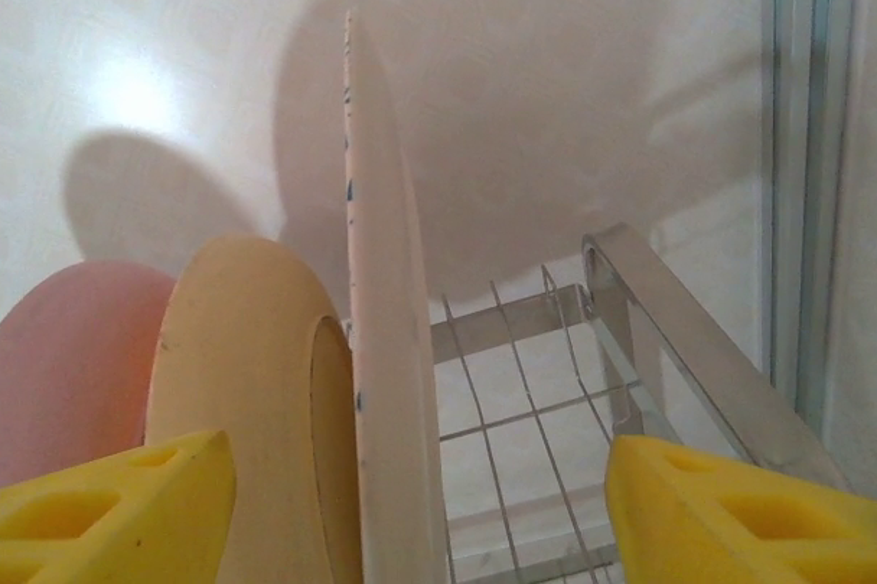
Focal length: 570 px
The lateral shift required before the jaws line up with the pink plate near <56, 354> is 10.5 centimeters left.
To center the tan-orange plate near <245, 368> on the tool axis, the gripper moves 4.7 centimeters left and 2.3 centimeters down.
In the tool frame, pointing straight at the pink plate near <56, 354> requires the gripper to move down.
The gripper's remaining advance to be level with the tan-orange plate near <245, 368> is 5.5 centimeters.
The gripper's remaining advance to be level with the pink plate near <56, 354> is 6.4 centimeters.
